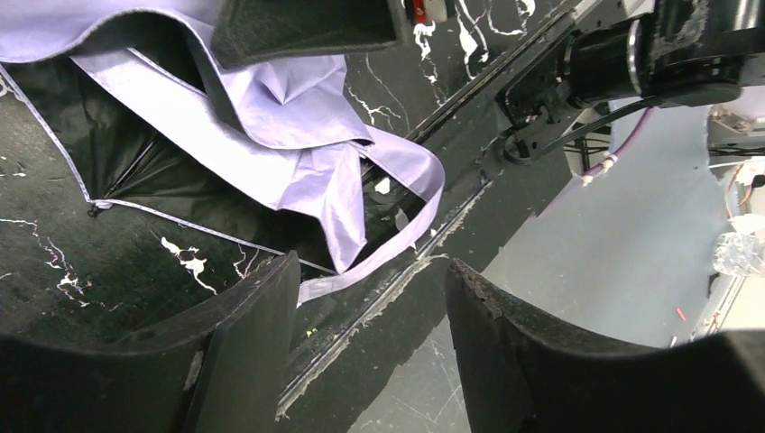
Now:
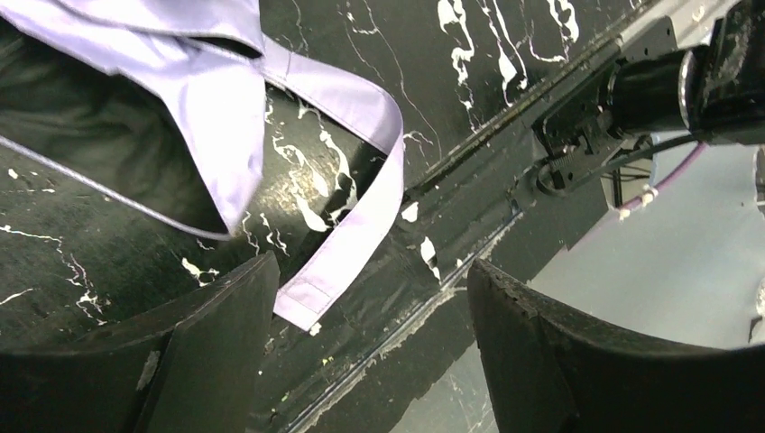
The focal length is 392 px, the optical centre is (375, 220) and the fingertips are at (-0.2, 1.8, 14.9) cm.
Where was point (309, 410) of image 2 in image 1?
[297, 381]
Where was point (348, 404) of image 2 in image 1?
[334, 372]
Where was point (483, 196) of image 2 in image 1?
[452, 167]
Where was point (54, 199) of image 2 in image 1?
[26, 183]
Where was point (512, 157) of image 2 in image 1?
[478, 129]
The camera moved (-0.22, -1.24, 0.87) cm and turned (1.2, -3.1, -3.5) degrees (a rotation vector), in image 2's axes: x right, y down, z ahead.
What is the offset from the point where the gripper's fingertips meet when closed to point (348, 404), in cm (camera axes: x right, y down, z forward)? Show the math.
Match in image 1: (334, 372)
Lens distortion: small
Corrected for the turn = (334, 372) rotated by (-1.2, 3.1, 3.5) degrees = (346, 379)
Disparity in y = 379 − 404 = -25 px
Pixels from centre = 379 − 220 = 159 px
Depth = (focal length × move down − pixels from centre × move ahead) ÷ disparity = (392 × (-1.24) − 159 × 0.87) ÷ (-25) = (-486.08 − 138.33) ÷ (-25) = -624.41 ÷ (-25) = 25.0 cm
Right of the camera ≈ -1.7 cm
Down from the camera ≈ 11.9 cm
From the fingertips = (right, down, depth) − fingertips = (-1.7, 11.9, 25.0) − (-0.2, 1.8, 14.9) = (-1.5, 10.1, 10.1) cm
Between the fingers? no
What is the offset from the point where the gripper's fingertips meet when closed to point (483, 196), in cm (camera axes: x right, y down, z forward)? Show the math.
Match in image 1: (452, 167)
Lens distortion: small
Corrected for the turn = (452, 167) rotated by (-1.2, 3.1, 3.5) degrees = (477, 180)
Disparity in y = 180 − 196 = -16 px
Pixels from centre = 180 − 220 = -40 px
Depth = (focal length × move down − pixels from centre × move ahead) ÷ disparity = (392 × (-1.24) − (-40) × 0.87) ÷ (-16) = (-486.08 − (-34.8)) ÷ (-16) = -451.28 ÷ (-16) = 28.2 cm
Right of the camera = (x − centre x) × depth ÷ focal length = (483 − 375) × 28.2 ÷ 392 = 7.8 cm
Down from the camera = (y − centre y) × depth ÷ focal length = (196 − 220) × 28.2 ÷ 392 = -1.7 cm
From the fingertips = (right, down, depth) − fingertips = (7.8, -1.7, 28.2) − (-0.2, 1.8, 14.9) = (8.0, -3.5, 13.3) cm
Between the fingers? no
